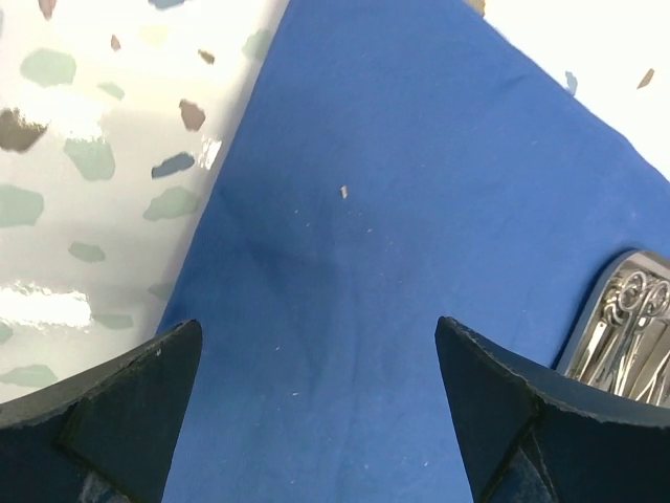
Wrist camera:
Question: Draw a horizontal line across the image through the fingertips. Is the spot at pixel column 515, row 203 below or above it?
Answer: above

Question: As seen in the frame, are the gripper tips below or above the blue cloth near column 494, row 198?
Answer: below

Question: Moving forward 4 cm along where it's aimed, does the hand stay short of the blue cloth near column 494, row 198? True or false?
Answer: true

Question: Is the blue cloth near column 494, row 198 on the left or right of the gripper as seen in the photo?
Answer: right

